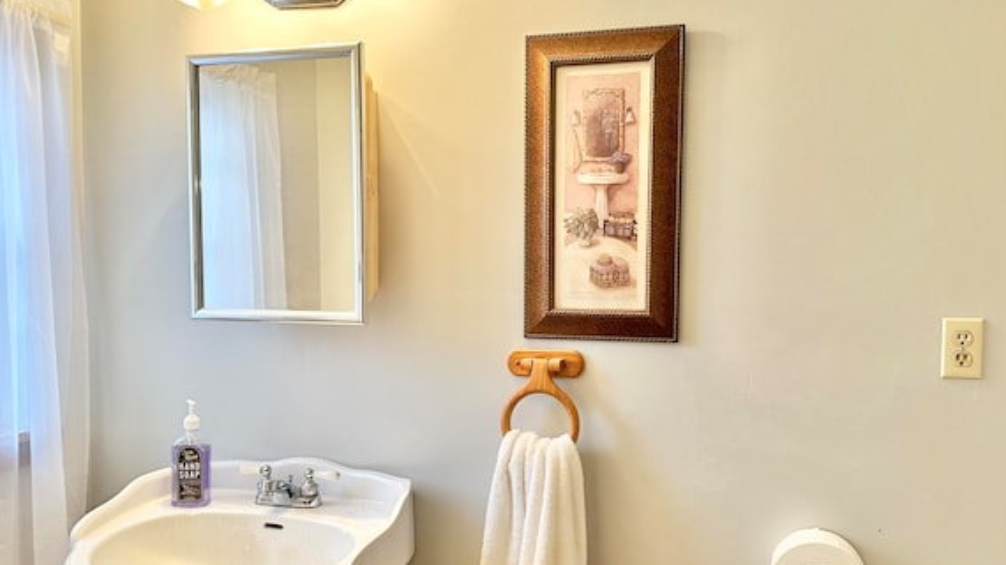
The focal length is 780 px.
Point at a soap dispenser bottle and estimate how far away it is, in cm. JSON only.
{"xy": [189, 465], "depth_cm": 138.9}
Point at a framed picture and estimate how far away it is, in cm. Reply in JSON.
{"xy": [602, 184], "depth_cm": 130.0}
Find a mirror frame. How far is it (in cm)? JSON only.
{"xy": [359, 184], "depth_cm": 131.6}
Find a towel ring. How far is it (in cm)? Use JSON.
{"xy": [544, 380], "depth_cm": 131.1}
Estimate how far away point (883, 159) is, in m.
1.22
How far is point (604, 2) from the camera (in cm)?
129.2
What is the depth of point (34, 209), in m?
1.34
